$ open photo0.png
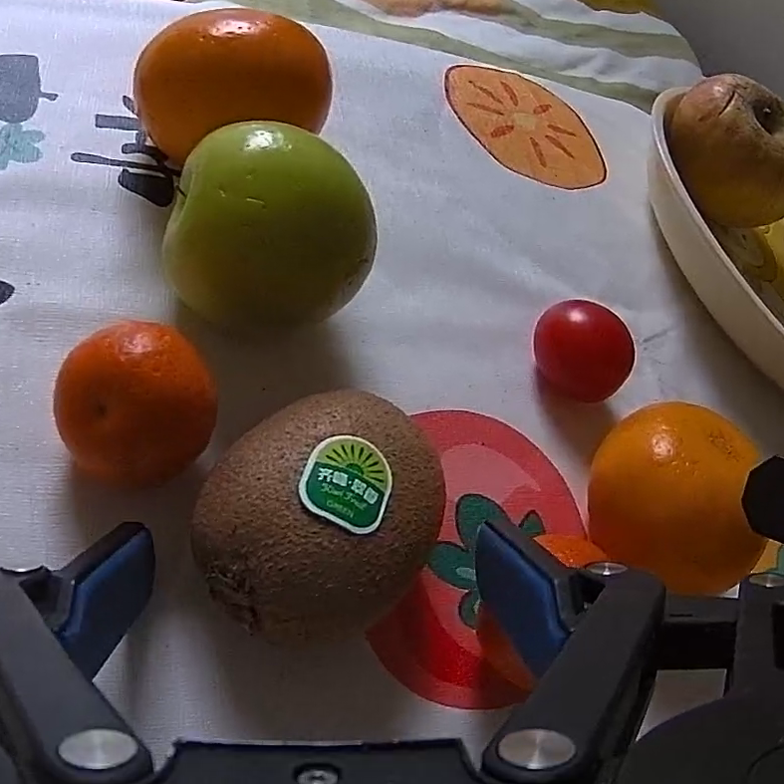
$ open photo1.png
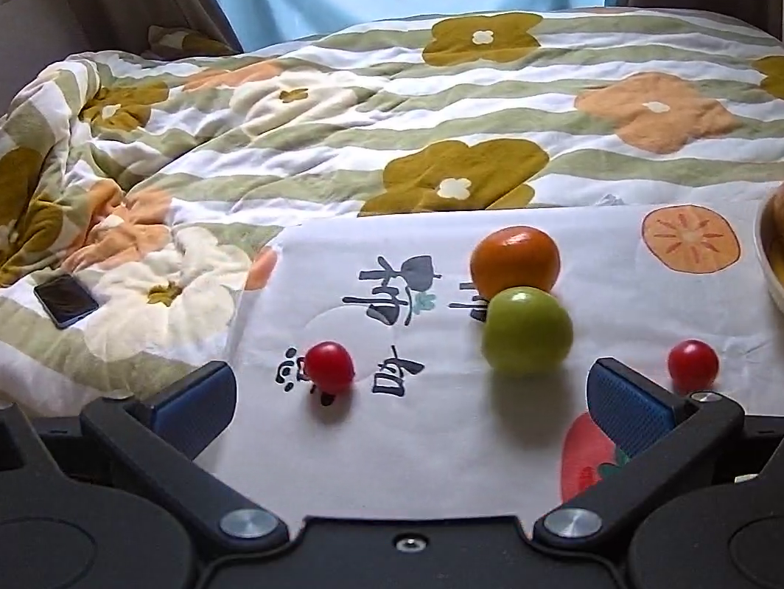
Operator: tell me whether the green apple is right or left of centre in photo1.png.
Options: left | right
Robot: right
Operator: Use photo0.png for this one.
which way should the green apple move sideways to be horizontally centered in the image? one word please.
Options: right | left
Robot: right
